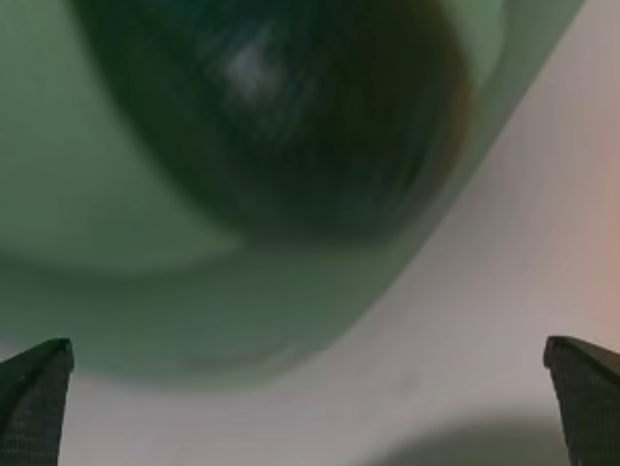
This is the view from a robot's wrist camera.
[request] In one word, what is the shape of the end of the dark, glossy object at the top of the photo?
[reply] Rounded
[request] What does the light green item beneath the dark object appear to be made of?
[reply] It appears to be made of smooth plastic.
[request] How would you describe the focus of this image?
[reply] The image is noticeably blurry, with soft edges on the objects in view.
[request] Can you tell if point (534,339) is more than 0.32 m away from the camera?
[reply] nope
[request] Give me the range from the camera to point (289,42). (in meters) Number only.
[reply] 0.162
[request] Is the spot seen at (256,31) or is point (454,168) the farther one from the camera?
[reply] point (454,168)
